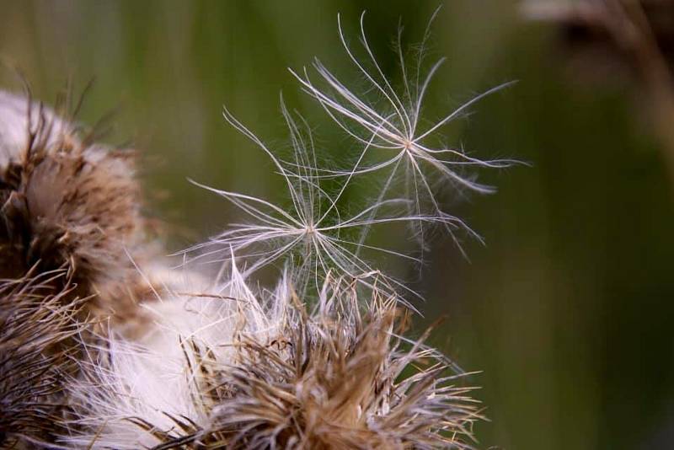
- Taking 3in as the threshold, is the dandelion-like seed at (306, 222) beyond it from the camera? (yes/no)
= Yes
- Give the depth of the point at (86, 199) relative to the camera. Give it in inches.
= 5.6
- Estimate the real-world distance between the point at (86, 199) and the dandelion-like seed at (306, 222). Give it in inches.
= 1.0
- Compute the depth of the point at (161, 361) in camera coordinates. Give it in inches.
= 5.3
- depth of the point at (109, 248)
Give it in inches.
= 5.7
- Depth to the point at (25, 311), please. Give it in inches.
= 5.1
